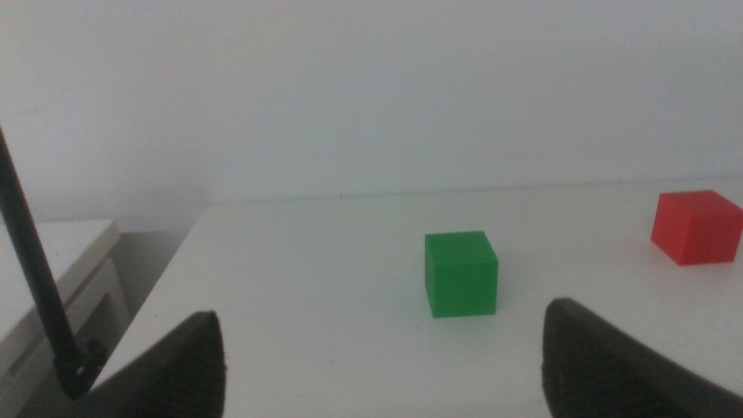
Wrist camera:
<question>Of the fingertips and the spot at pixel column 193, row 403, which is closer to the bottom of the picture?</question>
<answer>The spot at pixel column 193, row 403</answer>
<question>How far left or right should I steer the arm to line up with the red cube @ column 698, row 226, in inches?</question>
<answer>11.2 inches right</answer>
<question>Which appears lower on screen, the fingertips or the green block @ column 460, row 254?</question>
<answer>The fingertips</answer>
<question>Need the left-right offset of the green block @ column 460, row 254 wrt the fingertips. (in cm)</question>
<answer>6.6 centimeters right</answer>
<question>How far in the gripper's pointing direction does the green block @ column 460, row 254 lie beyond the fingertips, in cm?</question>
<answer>Approx. 27.2 centimeters</answer>
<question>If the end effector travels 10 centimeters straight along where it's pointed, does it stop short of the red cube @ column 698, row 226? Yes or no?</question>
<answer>Yes</answer>
